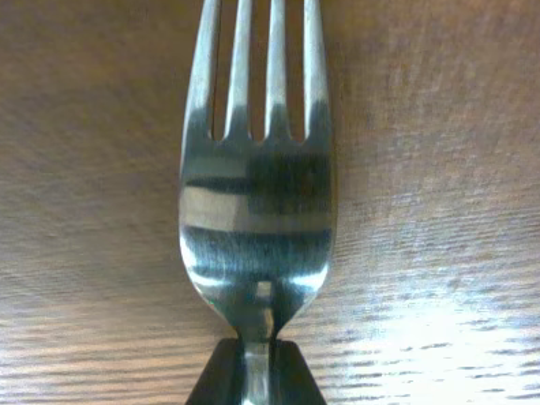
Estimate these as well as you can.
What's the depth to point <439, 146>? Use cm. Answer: Close to 9.2 centimetres.
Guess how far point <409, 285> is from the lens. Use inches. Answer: Estimated at 3.9 inches.
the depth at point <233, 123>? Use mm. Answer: Close to 84 millimetres.
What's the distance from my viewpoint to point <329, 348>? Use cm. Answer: It's 10.5 centimetres away.
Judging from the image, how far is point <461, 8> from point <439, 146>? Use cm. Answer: Approximately 2.7 centimetres.
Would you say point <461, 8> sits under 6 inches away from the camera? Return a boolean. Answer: True
